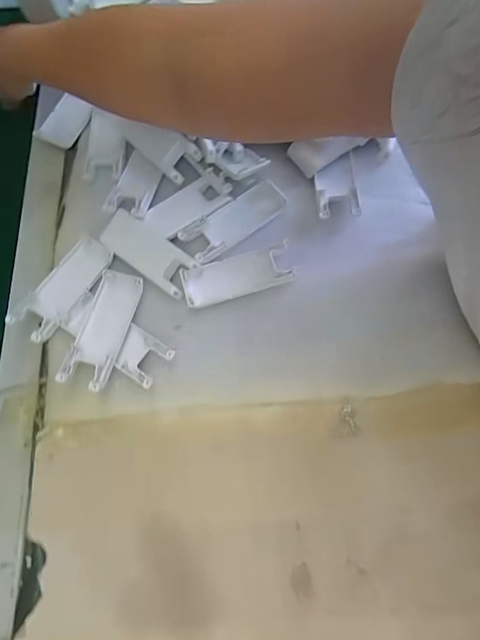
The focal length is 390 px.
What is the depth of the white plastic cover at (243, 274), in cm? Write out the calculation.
Edge pixels: (185, 297), (291, 268)
Actual span ~ 10.0 cm
Span in pixels = sqrt((291 - 185)**2 + (297 - 268)**2) = 110 px
Depth = focal length * actual span / span in pixels = 390 * 10.0 / 110 = 35.5 cm
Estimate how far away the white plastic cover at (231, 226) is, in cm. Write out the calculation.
Edge pixels: (194, 256), (286, 197)
Actual span ~ 10.4 cm
Span in pixels = sqrt((286 - 194)**2 + (256 - 197)**2) = 109 px
Depth = focal length * actual span / span in pixels = 390 * 10.4 / 109 = 37.2 cm
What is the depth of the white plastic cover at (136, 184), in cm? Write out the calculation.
Edge pixels: (143, 155), (111, 213)
Actual span ~ 6.5 cm
Span in pixels = sqrt((143 - 111)**2 + (213 - 155)**2) = 66 px
Depth = focal length * actual span / span in pixels = 390 * 6.5 / 66 = 38.4 cm
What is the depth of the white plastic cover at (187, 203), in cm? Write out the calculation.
Edge pixels: (155, 230), (228, 183)
Actual span ~ 8.2 cm
Span in pixels = sqrt((228 - 155)**2 + (230 - 183)**2) = 87 px
Depth = focal length * actual span / span in pixels = 390 * 8.2 / 87 = 36.8 cm
